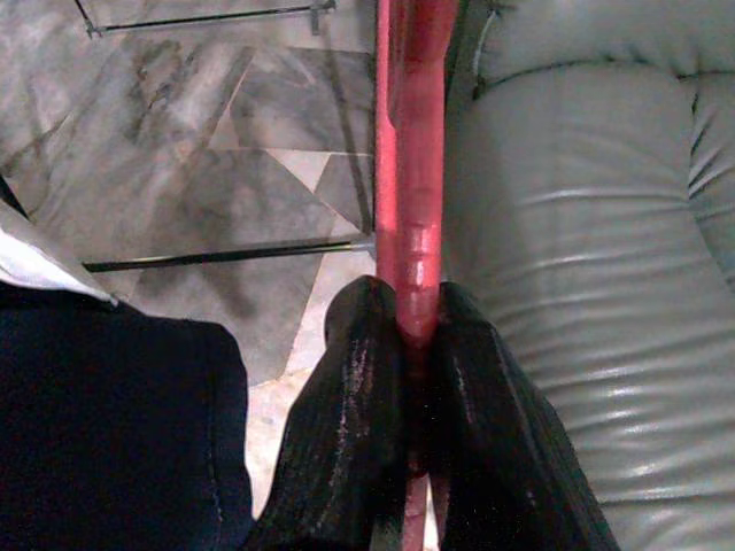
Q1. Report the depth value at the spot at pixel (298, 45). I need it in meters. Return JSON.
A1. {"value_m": 1.183}

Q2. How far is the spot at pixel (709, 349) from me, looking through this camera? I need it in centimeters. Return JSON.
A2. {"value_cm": 40.2}

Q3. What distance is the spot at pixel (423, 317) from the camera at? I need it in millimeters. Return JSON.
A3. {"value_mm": 73}

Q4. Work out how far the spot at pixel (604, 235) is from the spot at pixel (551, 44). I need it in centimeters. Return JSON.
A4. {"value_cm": 20.1}

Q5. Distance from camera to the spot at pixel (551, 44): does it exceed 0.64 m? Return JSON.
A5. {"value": false}

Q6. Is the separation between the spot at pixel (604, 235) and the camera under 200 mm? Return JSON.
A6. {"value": false}

